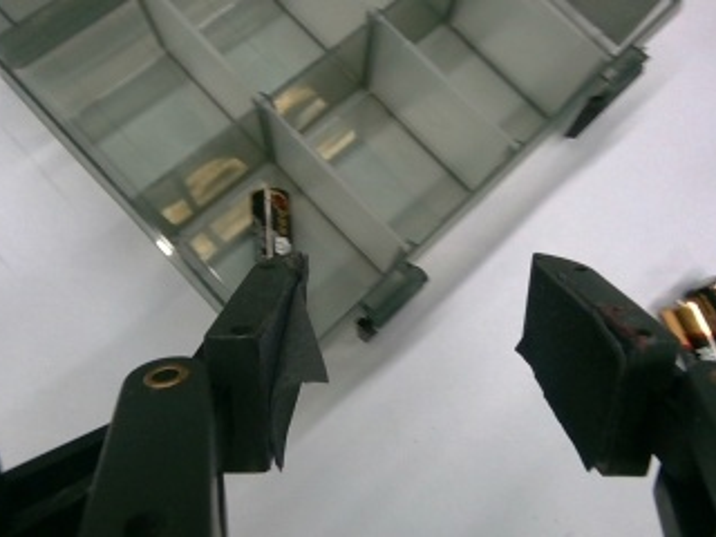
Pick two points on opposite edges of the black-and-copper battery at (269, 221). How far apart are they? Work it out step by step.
Actual size ~ 1.2 cm
Opposite edges: (254, 223), (290, 220)
Apparent size = sqrt((290 - 254)**2 + (223 - 220)**2) = 36 px
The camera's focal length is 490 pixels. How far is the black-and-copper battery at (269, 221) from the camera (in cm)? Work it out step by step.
Distance from the camera = focal length * actual size / apparent size = 490 * 1.2 / 36 = 16.3 cm
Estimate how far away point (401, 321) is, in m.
0.177
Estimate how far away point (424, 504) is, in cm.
16.5
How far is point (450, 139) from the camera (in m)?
0.175
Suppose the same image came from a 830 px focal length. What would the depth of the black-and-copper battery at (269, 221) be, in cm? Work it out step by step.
Distance from the camera = focal length * actual size / apparent size = 830 * 1.2 / 36 = 27.7 cm
